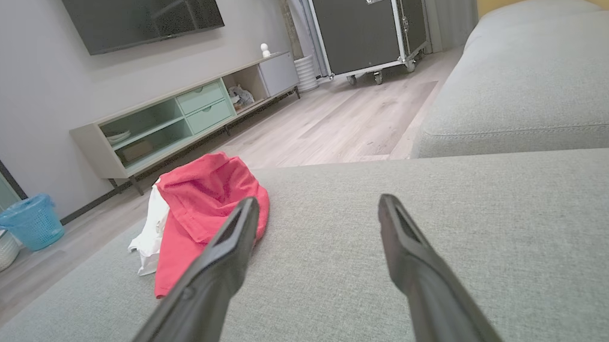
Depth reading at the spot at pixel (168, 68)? 238cm
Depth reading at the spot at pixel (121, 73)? 211cm
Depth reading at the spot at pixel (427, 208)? 29cm
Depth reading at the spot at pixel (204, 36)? 265cm
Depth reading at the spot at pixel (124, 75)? 212cm
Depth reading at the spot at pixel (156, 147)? 213cm
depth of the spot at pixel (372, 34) 244cm
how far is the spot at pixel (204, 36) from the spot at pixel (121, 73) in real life 84cm
